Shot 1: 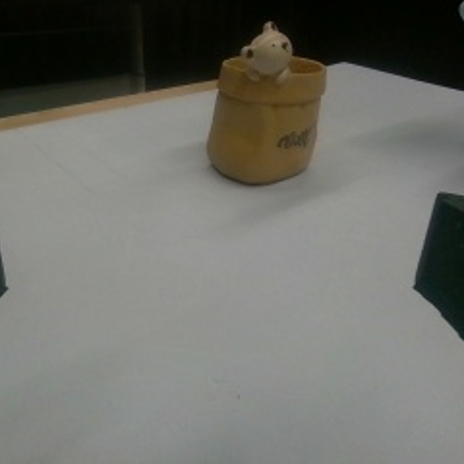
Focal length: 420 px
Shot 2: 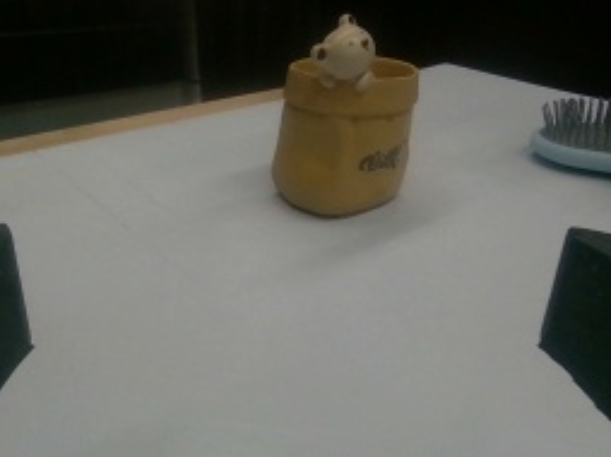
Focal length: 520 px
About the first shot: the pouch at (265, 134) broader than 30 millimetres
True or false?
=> true
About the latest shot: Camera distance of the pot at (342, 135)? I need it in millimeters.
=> 284 millimetres
